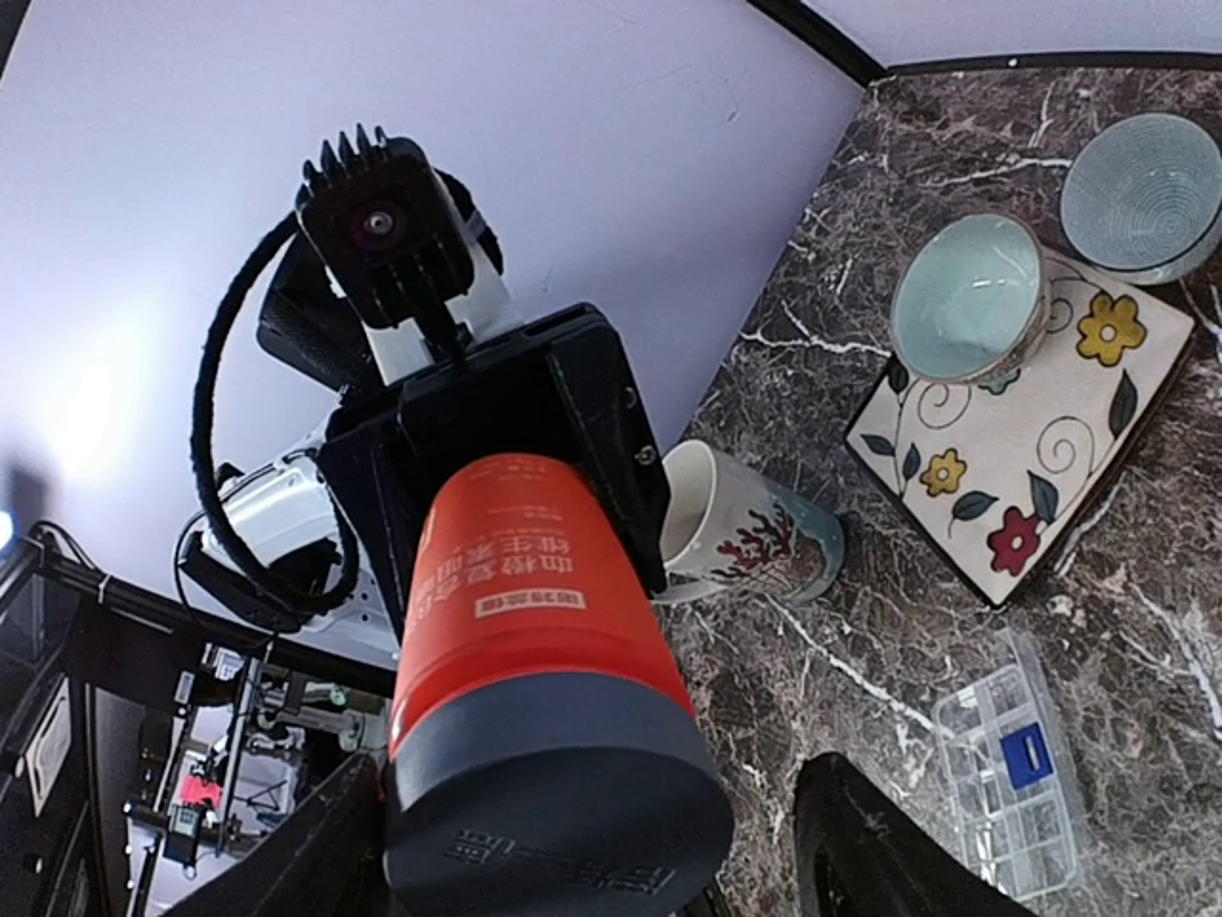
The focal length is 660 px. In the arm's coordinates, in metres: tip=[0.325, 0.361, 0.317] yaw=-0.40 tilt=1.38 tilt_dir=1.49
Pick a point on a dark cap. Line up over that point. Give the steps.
Dark cap: pixel (554, 805)
Going straight down, the gripper lands at: (595, 792)
Offset right in the image ≈ 0.013 m, ignoring height (the point only appears left of the landing spot because of the viewpoint)
Offset up in the image ≈ -0.007 m
Image right, in the arm's axes = (cos(yaw), sin(yaw)) = (cos(-0.40), sin(-0.40)) = (0.921, -0.389)
Image up, in the arm's axes = (-sin(yaw), cos(yaw)) = (0.389, 0.921)
Move = offset right × image right + offset up × image up = 0.013 × (0.921, -0.389) + (-0.007) × (0.389, 0.921) = (0.009, -0.012) m
Target = tip + move = (0.325, 0.361) + (0.009, -0.012) = (0.334, 0.349) m
Distance to move = √(0.009² + (-0.012)²) = 0.015 m
Already lined up (within 0.02 m)? 0.015 < 0.02, so yes
